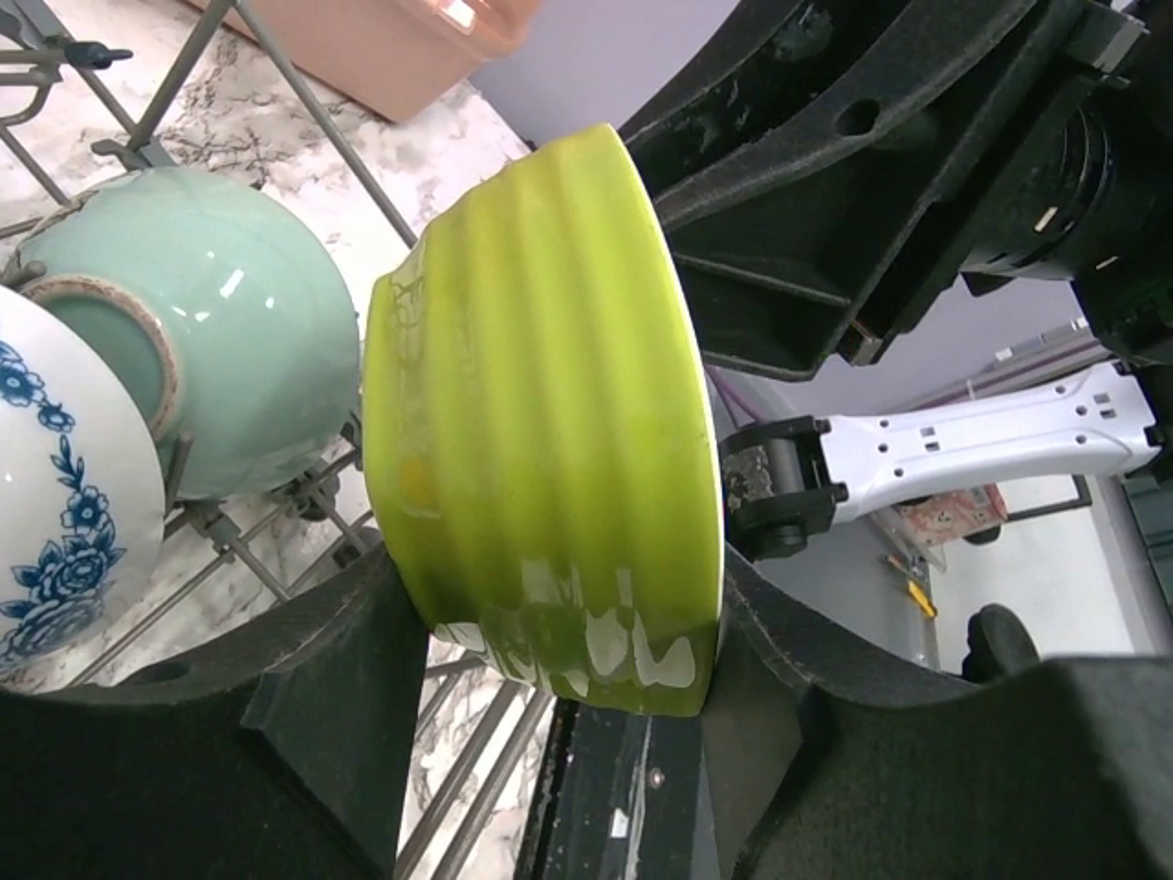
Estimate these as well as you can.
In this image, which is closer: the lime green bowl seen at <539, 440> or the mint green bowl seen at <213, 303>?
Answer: the lime green bowl
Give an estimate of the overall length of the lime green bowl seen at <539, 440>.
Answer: approximately 9.0 centimeters
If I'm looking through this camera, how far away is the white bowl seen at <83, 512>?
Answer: approximately 17.9 centimeters
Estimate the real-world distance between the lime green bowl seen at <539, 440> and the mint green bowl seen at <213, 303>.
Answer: approximately 16.4 centimeters
